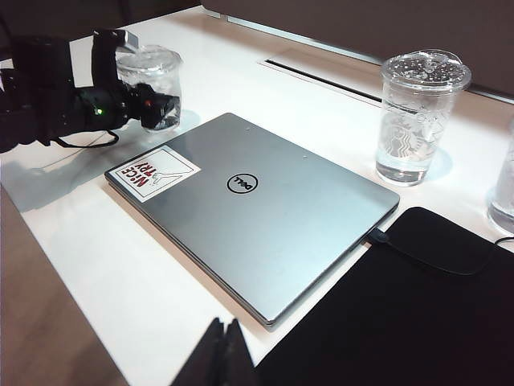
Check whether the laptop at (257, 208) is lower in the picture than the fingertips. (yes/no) No.
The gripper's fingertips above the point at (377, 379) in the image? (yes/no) Yes.
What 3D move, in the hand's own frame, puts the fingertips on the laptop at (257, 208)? Left by 0.2 centimeters, down by 16.3 centimeters, forward by 29.9 centimeters.
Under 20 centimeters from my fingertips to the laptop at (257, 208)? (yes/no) No.
